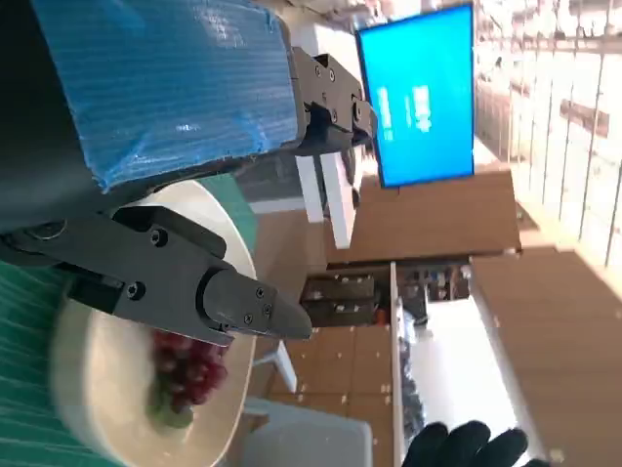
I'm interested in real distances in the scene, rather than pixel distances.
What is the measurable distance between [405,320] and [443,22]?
91.65 inches

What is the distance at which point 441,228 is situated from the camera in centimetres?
291.3

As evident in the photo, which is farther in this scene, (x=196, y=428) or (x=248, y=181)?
(x=248, y=181)

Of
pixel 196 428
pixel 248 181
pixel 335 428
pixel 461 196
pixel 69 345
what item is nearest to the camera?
pixel 69 345

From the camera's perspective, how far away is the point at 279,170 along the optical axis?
1.53 meters

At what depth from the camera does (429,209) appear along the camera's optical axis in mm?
2946

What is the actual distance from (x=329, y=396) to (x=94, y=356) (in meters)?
2.29

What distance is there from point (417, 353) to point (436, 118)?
2.00 meters

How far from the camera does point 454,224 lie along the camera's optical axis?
290.1cm

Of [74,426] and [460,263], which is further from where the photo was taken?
[460,263]

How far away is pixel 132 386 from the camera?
1.022 feet

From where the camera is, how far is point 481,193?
2890 millimetres

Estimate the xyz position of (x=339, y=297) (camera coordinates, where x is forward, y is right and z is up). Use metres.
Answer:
(2.972, 0.219, -0.496)

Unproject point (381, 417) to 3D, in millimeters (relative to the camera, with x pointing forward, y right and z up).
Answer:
(2143, 396, -1038)

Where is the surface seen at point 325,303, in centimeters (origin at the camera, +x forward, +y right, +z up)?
(296.2, 11.3, -54.0)

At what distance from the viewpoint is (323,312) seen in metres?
2.95

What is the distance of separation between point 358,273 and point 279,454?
2.07 meters

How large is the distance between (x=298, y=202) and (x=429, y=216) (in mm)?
1679

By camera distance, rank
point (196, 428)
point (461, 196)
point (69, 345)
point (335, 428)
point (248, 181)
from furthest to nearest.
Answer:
point (461, 196) > point (248, 181) > point (335, 428) > point (196, 428) > point (69, 345)

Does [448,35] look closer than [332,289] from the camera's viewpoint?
Yes

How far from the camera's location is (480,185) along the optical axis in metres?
2.90

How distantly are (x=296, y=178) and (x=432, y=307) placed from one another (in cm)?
206.5

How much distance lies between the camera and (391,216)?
2995mm
